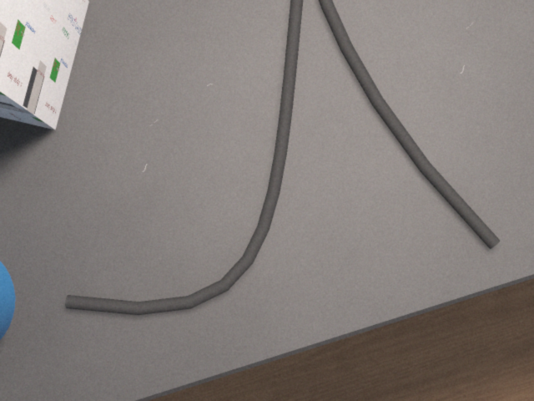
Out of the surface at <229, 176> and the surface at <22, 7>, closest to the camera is the surface at <22, 7>.
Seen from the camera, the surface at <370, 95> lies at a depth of 384 mm.
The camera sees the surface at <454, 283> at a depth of 381 mm.
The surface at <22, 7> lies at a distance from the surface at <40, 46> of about 31 mm.
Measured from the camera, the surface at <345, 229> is 383 mm away.
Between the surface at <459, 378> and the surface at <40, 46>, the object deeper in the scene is the surface at <459, 378>.
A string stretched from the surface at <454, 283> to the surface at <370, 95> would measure 94 mm.
